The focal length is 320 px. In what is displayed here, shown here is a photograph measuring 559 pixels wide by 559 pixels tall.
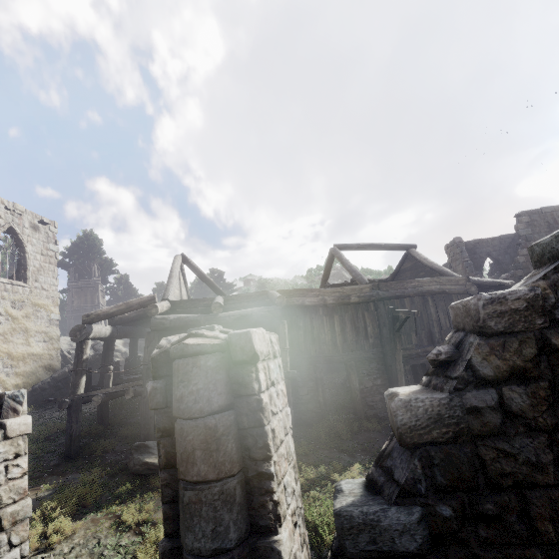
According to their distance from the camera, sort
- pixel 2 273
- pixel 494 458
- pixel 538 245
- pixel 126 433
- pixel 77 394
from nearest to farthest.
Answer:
pixel 494 458
pixel 538 245
pixel 77 394
pixel 126 433
pixel 2 273

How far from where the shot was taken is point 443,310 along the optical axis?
14.8 metres

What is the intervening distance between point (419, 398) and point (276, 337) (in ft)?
6.58

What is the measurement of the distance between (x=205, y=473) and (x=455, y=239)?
26737 mm

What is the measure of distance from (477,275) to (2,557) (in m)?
26.4

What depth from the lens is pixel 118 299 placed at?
2148 inches

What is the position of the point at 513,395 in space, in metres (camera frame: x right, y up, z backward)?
(2.25, -1.13, -3.08)

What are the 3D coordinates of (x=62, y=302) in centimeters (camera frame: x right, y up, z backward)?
(-3402, -382, -4906)

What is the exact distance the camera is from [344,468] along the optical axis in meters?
9.12

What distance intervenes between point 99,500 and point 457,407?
28.5ft

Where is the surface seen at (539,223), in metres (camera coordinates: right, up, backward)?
(16.37, 3.47, -20.76)

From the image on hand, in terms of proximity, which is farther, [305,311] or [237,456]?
[305,311]

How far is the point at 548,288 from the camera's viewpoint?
3.20 metres

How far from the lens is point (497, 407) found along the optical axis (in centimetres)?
308

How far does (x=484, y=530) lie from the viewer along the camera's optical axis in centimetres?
290

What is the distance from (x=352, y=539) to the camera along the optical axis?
3.05 m

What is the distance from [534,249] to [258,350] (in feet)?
11.3

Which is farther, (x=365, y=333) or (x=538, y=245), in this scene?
(x=365, y=333)

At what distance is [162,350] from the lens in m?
3.66

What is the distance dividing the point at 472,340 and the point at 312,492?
6.67 meters

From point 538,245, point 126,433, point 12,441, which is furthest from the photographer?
point 126,433

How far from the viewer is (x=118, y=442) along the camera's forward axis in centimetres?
1041

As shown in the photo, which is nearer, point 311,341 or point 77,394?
point 77,394
